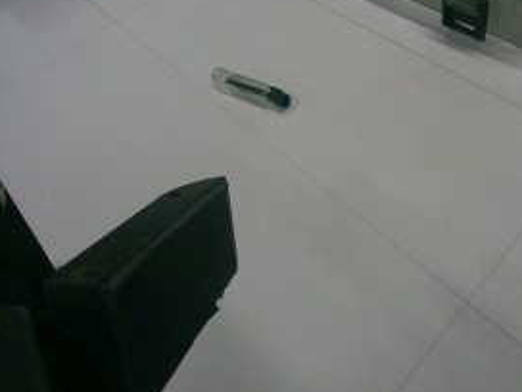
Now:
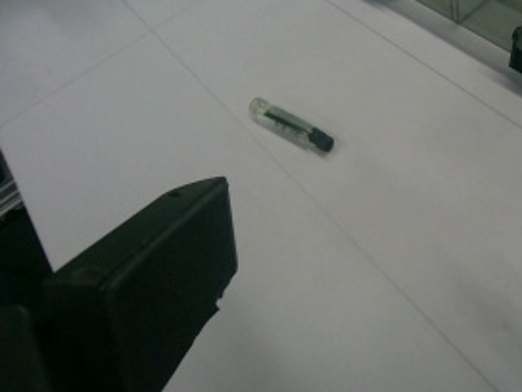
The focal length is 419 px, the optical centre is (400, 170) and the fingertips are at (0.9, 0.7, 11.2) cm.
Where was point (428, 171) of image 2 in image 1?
[377, 116]
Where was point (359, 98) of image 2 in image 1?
[313, 62]
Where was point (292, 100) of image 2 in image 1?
[251, 68]
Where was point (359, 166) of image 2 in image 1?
[317, 117]
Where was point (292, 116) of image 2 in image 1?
[251, 80]
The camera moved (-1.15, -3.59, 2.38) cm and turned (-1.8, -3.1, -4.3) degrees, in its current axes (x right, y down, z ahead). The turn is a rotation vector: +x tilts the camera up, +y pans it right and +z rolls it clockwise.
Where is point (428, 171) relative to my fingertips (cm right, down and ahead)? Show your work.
Same point in image 1: (377, 116)
Lens distortion: small
With the camera's turn undone = (377, 116) rotated by (1.8, 3.1, 4.3) degrees = (404, 102)
Parallax in y = 102 - 171 = -69 px
Pixels from centre = 102 - 170 = -68 px
Depth = (focal length * move down - pixels from centre * move ahead) / parallax = (419 * (-3.59) - (-68) * 2.38) / (-69) = (-1504.21 - (-161.84)) / (-69) = -1342.37 / (-69) = 19.5 cm
Right of the camera = (x - centre x) * depth / focal length = (428 - 400) * 19.5 / 419 = 1.3 cm
Down from the camera = (y - centre y) * depth / focal length = (171 - 170) * 19.5 / 419 = 0.0 cm
Offset = (right, down, depth) - fingertips = (1.3, 0.0, 19.5) - (0.9, 0.7, 11.2) = (0.4, -0.7, 8.3) cm
Would the fingertips close on that exact spot? no
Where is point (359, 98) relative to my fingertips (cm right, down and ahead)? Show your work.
Same point in image 1: (313, 62)
Lens distortion: small
With the camera's turn undone = (313, 62) rotated by (1.8, 3.1, 4.3) degrees = (345, 44)
Parallax in y = 44 - 98 = -54 px
Pixels from centre = 44 - 170 = -126 px
Depth = (focal length * move down - pixels from centre * move ahead) / parallax = (419 * (-3.59) - (-126) * 2.38) / (-54) = (-1504.21 - (-299.88)) / (-54) = -1204.33 / (-54) = 22.3 cm
Right of the camera = (x - centre x) * depth / focal length = (359 - 400) * 22.3 / 419 = -2.2 cm
Down from the camera = (y - centre y) * depth / focal length = (98 - 170) * 22.3 / 419 = -3.8 cm
Offset = (right, down, depth) - fingertips = (-2.2, -3.8, 22.3) - (0.9, 0.7, 11.2) = (-3.1, -4.5, 11.1) cm
Would the fingertips close on that exact spot? no
